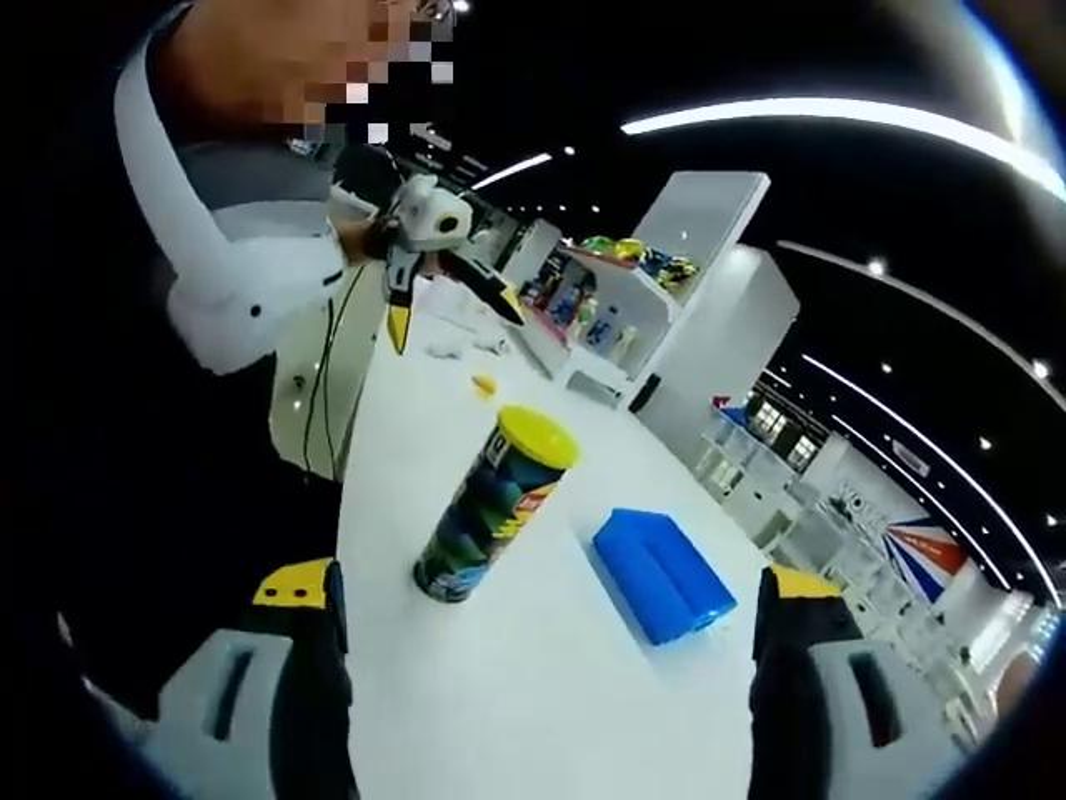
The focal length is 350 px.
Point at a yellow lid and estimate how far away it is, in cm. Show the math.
Pixel: (538, 437)
Opposite edges: (500, 414), (575, 459)
Size in pixels = √((575 - 500)² + (459 - 414)²) = 87 px
True size ≈ 6.7 cm
Distance from the camera = focal length · true size / size in pixels = 350 · 6.7 / 87 = 27.0 cm
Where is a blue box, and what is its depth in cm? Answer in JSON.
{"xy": [675, 595], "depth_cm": 40.4}
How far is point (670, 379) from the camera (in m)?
3.039
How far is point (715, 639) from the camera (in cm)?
45.6
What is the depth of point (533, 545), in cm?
47.4
